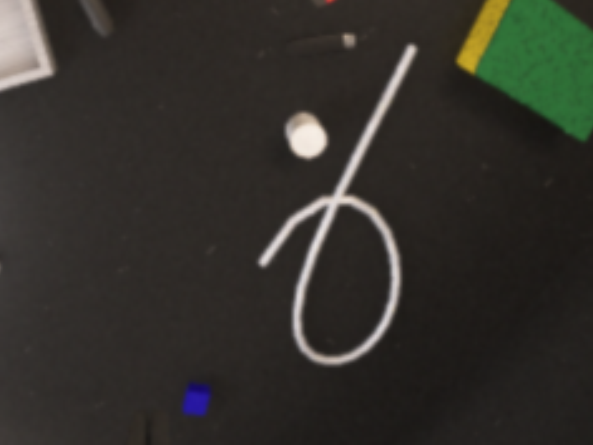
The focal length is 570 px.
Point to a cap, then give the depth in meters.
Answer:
(305, 134), 0.383 meters

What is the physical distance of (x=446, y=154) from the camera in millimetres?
432

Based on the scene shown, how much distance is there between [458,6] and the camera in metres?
0.378

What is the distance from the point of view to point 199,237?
1.429 ft

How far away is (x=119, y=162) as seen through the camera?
396 millimetres

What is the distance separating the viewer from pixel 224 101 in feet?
1.272

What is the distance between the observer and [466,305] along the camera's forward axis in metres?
0.509
